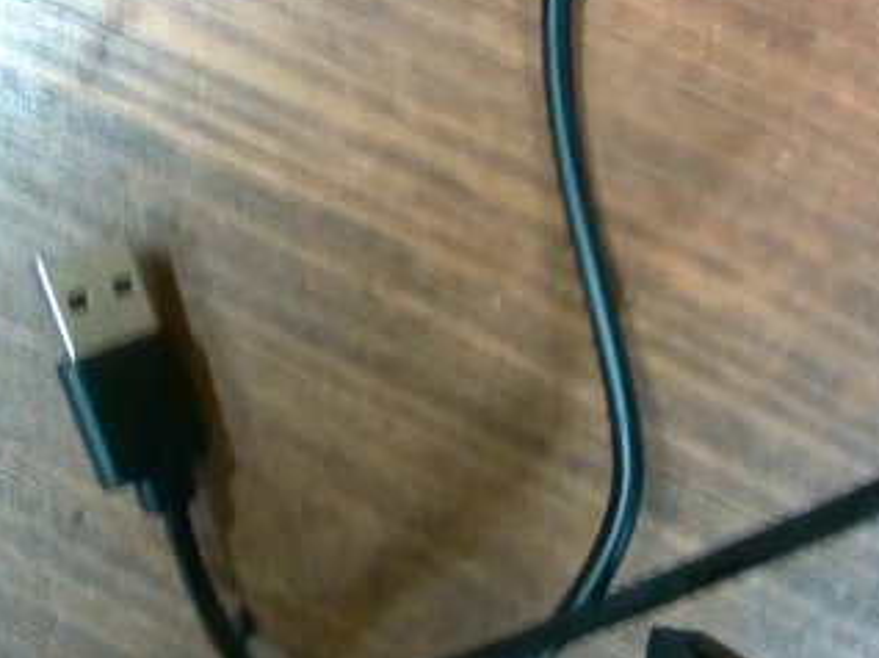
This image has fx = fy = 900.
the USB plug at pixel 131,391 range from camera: 11.2cm
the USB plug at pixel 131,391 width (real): 1.4cm
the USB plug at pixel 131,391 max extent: 3.6cm
